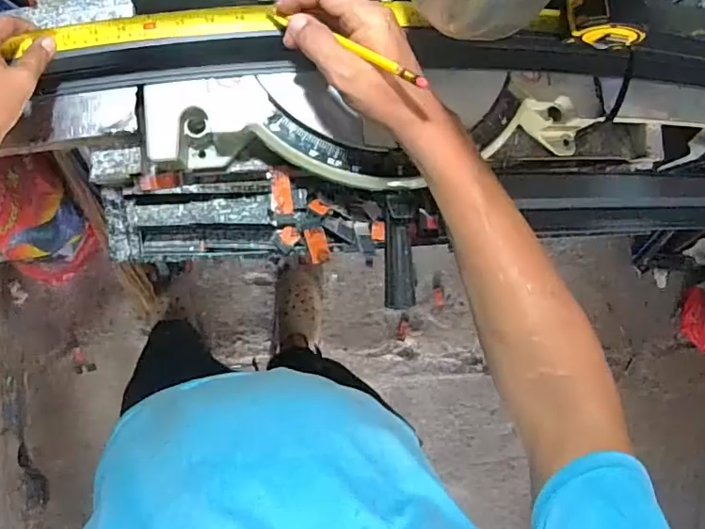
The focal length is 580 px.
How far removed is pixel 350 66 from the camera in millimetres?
387

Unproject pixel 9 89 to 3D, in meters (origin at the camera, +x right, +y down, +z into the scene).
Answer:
(-0.254, -0.138, 0.370)

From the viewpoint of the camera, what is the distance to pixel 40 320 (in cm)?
128.9

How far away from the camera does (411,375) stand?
1.435m

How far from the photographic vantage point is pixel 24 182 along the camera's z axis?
0.893 meters

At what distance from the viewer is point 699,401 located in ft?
4.992

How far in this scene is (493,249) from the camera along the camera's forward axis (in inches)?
15.49

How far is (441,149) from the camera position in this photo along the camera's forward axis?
0.406 m

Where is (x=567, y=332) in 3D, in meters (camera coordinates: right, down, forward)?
(0.149, 0.044, 0.374)

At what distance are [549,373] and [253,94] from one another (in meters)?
0.341

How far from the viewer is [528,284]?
1.267ft

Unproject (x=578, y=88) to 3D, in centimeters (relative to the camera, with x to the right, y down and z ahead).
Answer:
(24.6, -17.7, 55.6)

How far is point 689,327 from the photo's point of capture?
4.847 feet
